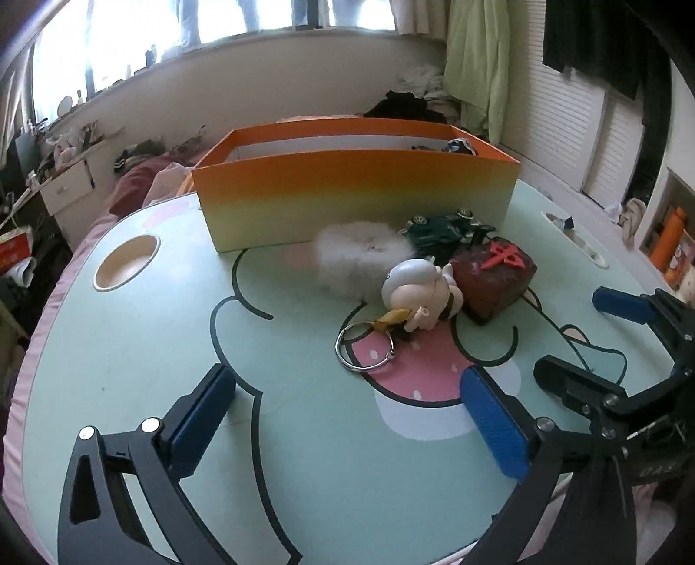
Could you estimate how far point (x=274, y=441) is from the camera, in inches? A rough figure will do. 4
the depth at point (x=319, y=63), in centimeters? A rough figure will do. 99
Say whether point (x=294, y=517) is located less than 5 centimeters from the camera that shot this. no
